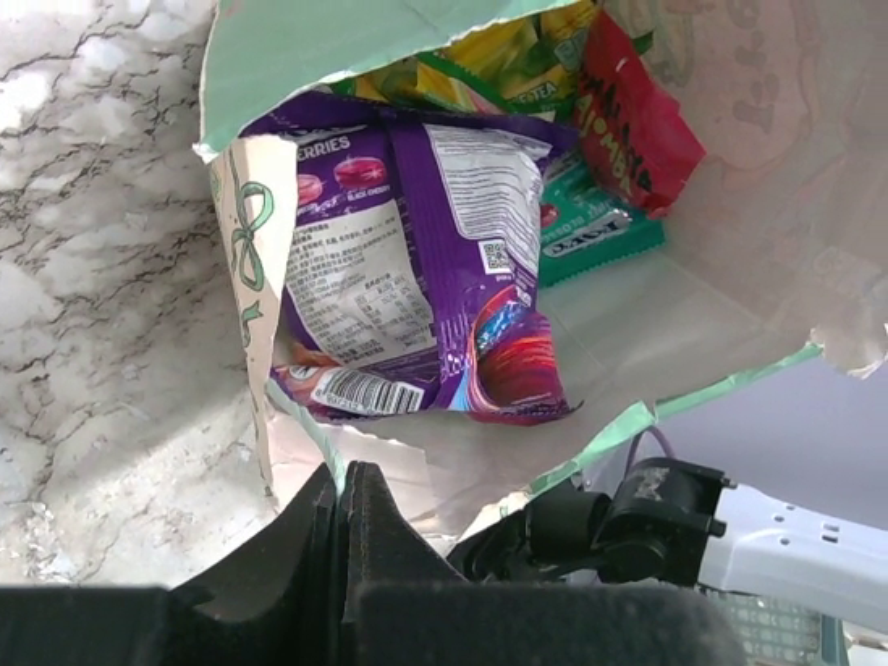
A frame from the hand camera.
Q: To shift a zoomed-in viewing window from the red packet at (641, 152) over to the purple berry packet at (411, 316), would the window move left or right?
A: Left.
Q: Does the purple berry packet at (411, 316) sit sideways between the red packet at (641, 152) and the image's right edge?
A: No.
